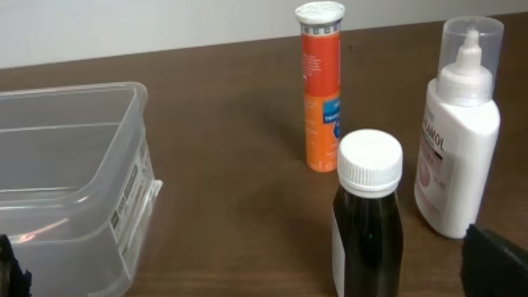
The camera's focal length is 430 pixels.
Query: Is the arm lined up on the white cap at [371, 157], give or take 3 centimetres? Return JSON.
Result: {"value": false}
